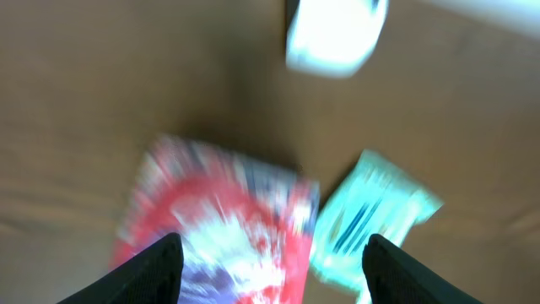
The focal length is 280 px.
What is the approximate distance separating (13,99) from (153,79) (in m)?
0.107

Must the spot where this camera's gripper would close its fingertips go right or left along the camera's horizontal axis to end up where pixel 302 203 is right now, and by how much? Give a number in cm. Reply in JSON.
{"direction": "right", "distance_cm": 2.4}

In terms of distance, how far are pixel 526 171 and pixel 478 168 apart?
9.3cm

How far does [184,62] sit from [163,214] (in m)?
0.152

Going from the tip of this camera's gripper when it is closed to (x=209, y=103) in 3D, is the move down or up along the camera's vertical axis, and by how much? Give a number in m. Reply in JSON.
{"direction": "up", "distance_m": 0.082}

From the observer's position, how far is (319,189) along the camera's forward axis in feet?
0.922

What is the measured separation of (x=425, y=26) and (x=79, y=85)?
16.85 inches

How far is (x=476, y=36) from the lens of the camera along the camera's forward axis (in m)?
0.413

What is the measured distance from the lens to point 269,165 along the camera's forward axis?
0.888ft

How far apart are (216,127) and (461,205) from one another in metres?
0.305

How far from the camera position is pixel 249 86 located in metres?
0.283

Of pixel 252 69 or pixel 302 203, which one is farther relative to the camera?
pixel 252 69

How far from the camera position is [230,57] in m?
0.284

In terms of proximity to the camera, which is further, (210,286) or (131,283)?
(210,286)

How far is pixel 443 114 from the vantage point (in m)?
0.356

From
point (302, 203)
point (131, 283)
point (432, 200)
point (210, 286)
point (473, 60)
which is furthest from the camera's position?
point (473, 60)

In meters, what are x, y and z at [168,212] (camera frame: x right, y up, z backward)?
(-0.074, -0.042, -0.193)

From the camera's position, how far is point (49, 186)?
21.4 centimetres

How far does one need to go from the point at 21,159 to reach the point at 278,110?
0.222m

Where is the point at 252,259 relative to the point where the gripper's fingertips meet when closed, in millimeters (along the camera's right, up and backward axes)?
(-13, -43, -100)

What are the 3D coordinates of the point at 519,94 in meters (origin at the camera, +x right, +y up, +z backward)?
(0.376, 0.089, -0.414)

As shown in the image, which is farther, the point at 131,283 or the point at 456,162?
the point at 456,162

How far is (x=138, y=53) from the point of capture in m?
0.256

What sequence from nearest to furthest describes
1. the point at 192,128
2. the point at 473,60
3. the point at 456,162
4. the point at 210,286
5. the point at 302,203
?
the point at 210,286, the point at 302,203, the point at 192,128, the point at 456,162, the point at 473,60

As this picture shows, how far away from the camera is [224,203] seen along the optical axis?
0.649ft

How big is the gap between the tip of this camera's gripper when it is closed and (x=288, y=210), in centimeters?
11.4

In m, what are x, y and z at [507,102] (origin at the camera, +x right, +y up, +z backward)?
(0.347, 0.074, -0.401)
